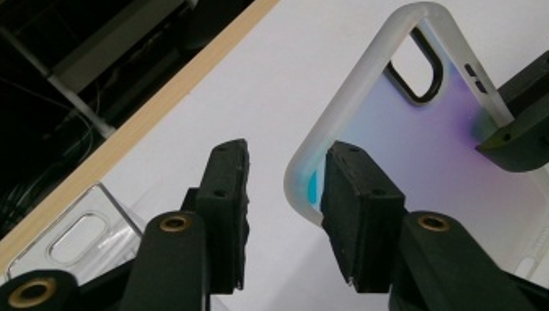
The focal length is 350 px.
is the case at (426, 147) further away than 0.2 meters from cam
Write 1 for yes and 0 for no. 0
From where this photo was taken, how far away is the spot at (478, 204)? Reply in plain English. Approximately 0.186 meters.
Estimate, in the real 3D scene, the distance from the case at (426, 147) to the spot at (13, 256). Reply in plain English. I get 0.482 meters.
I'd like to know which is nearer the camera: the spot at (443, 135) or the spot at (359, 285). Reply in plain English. the spot at (359, 285)
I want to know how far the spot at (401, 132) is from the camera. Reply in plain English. 0.160 meters or so.
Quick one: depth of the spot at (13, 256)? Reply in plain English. 0.416 meters or so.
